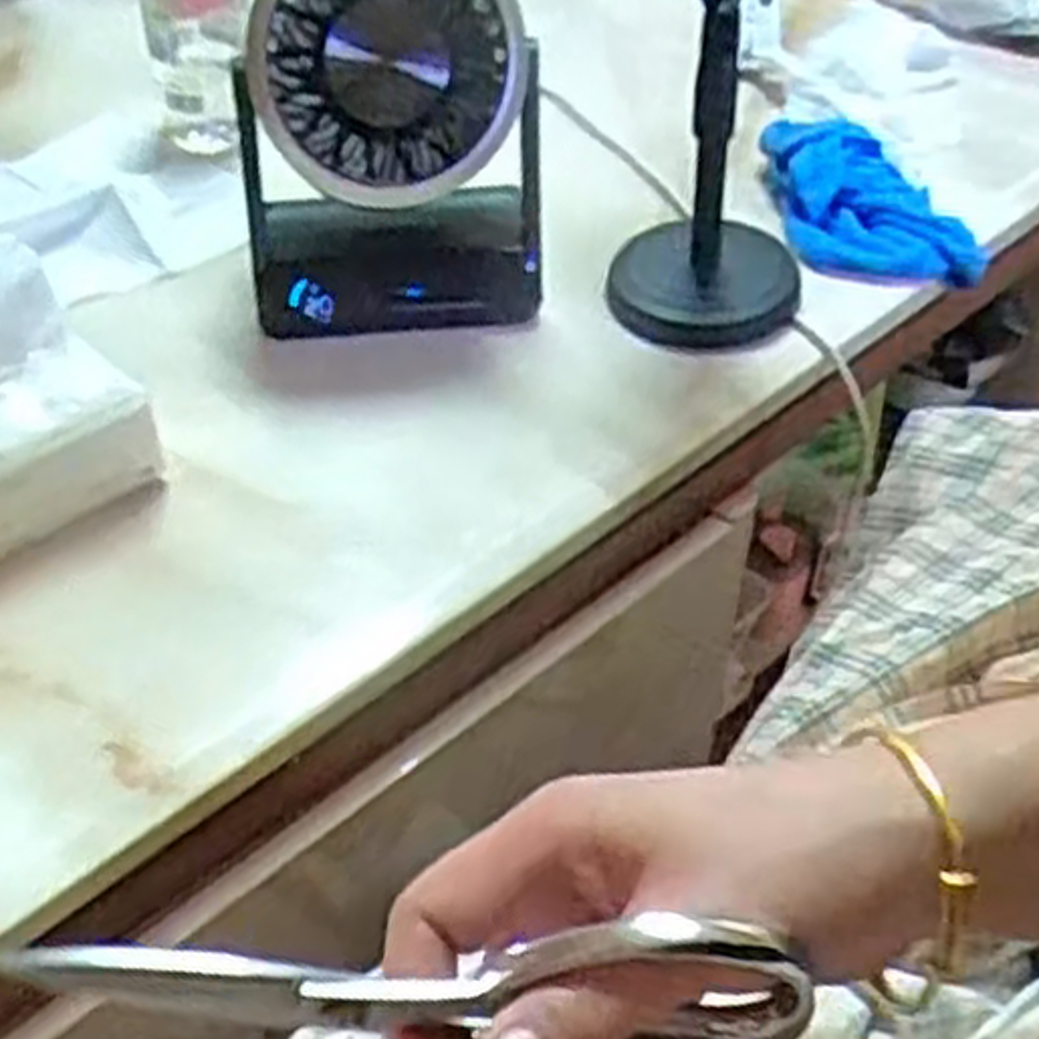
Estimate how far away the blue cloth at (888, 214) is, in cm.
87.6
